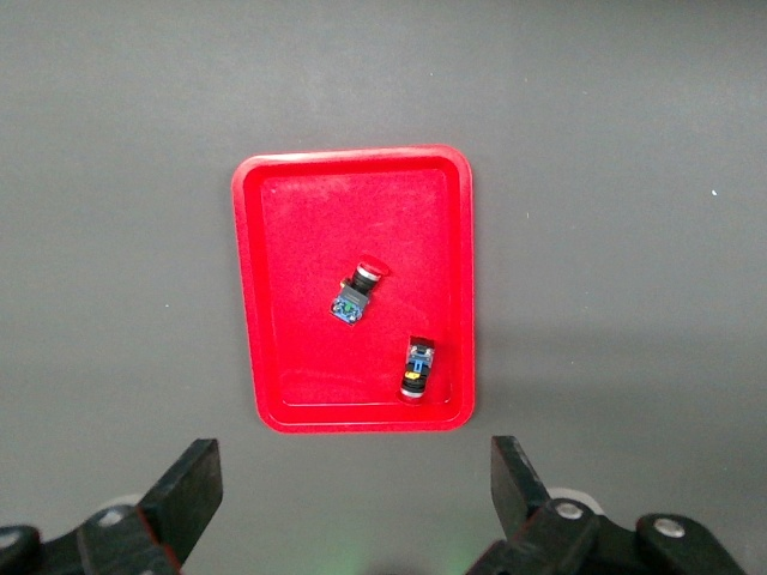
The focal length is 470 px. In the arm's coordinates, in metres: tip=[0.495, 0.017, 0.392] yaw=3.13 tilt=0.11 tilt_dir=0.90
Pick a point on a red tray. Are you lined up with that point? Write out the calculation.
Red tray: pixel (315, 212)
Where the gripper would land: (400, 286)
Gap right in the image ≈ -0.099 m
Gap up in the image ≈ 0.090 m
Image right, in the arm's axes = (cos(yaw), sin(yaw)) = (cos(3.13), sin(3.13)) = (-1.000, 0.012)
Image up, in the arm's axes = (-sin(yaw), cos(yaw)) = (-0.012, -1.000)
Move = gap right × image right + gap up × image up = -0.099 × (-1.000, 0.012) + 0.090 × (-0.012, -1.000) = (0.098, -0.091) m
New position = tip + move = (0.495, 0.017) + (0.098, -0.091) = (0.593, -0.074) m
Distance to move = √(0.098² + (-0.091)²) = 0.134 m
Lined up (within 0.02 m)? 0.134 ≥ 0.02, so no
